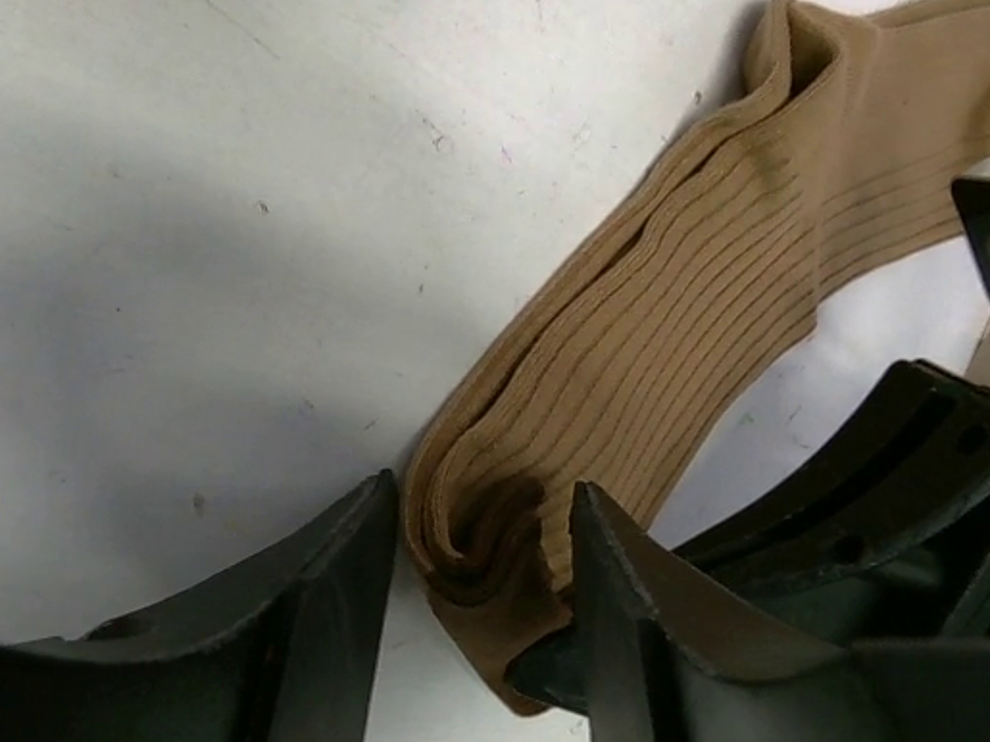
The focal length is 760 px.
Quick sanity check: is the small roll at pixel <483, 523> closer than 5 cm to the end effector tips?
Yes.
